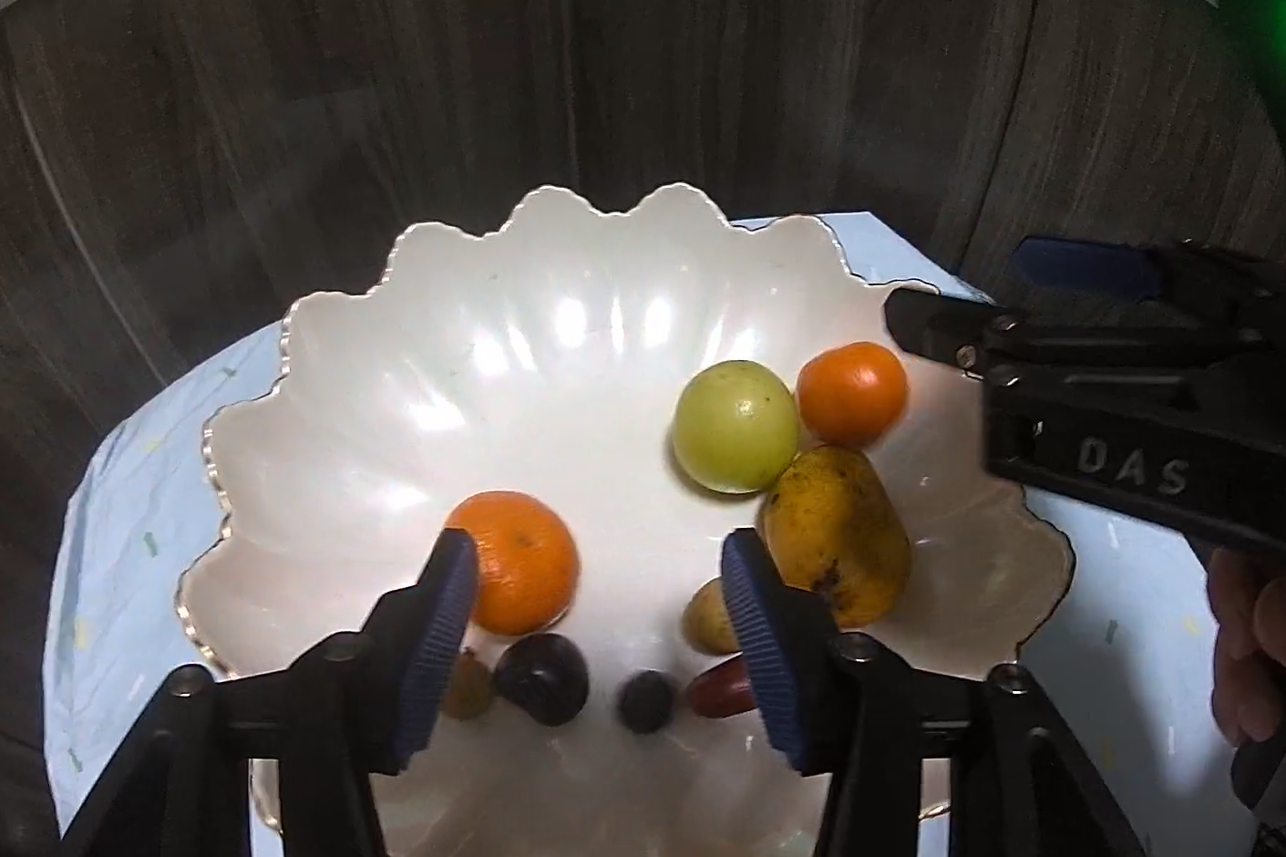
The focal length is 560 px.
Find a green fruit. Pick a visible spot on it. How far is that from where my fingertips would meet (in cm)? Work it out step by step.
Where the fingertips would meet: at (597, 542), depth ≈ 13.1 cm
Green fruit: at (734, 426), depth ≈ 18.6 cm
Ahead = object depth − fingertip depth = 18.6 − 13.1 = 5.5 cm
Right of the fingertips ≈ 4.6 cm
Down from the fingertips ≈ -2.5 cm
Distance = √(ahead² + right² + down²) = √(5.5² + 4.6² + (-2.5)²) = 7.6 cm
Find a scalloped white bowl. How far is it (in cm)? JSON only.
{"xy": [442, 362], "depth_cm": 23.3}
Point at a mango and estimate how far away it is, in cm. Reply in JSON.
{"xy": [838, 544], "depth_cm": 15.8}
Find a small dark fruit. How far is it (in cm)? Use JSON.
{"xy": [647, 701], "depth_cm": 15.4}
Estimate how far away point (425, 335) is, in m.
0.229
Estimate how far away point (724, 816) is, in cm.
13.0
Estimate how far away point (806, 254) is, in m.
0.230
